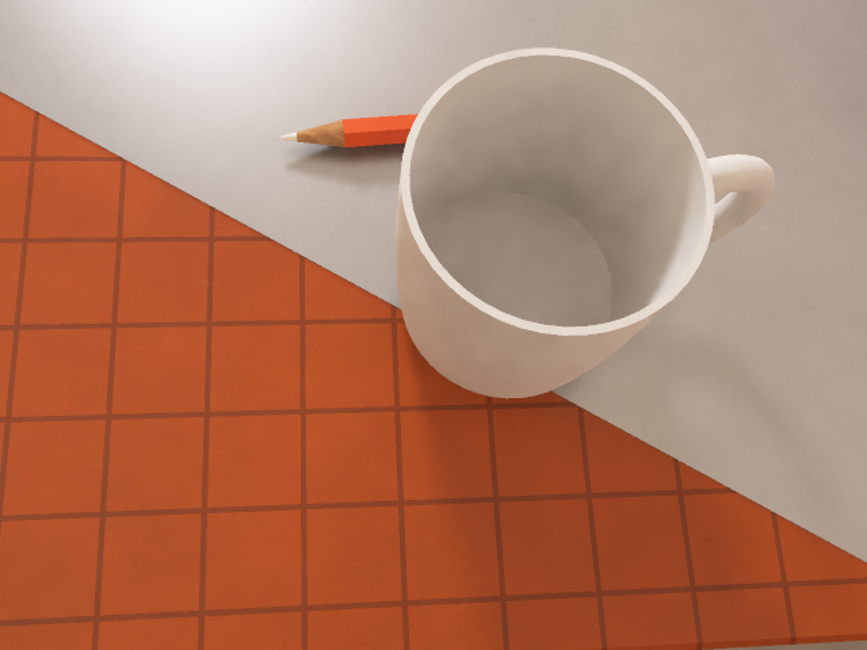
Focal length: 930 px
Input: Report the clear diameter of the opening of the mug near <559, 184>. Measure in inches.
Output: 2.9 inches.
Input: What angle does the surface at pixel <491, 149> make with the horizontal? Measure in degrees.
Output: 86 deg.
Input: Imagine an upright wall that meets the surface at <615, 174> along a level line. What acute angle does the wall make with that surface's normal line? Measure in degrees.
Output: 87 deg.
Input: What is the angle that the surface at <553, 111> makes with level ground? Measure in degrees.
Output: 88 deg.
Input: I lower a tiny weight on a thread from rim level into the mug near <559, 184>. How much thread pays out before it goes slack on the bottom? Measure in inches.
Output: 2.8 inches.
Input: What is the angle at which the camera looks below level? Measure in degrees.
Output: 71 deg.
